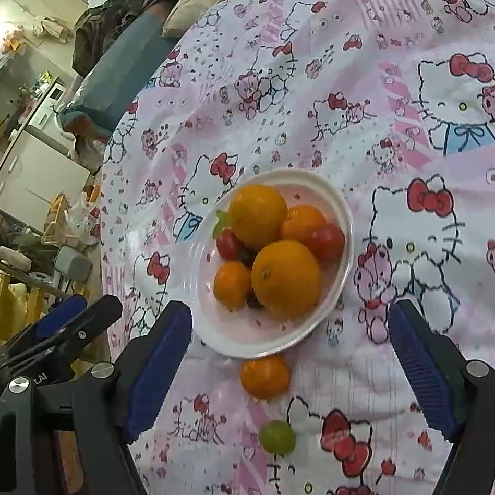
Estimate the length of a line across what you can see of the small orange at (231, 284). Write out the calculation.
Real size ≈ 4.6 cm
Endpoints: (224, 305), (239, 262)
Size in pixels = √((239 - 224)² + (305 - 262)²) = 46 px
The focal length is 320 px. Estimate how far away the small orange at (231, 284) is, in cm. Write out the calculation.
Distance from the camera = focal length · real size / size in pixels = 320 · 4.6 / 46 = 32.0 cm
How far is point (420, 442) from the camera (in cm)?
16.9
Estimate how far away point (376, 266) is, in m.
0.253
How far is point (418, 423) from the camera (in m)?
0.179
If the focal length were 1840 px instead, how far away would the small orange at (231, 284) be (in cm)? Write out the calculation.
Distance from the camera = focal length · real size / size in pixels = 1840 · 4.6 / 46 = 184.0 cm
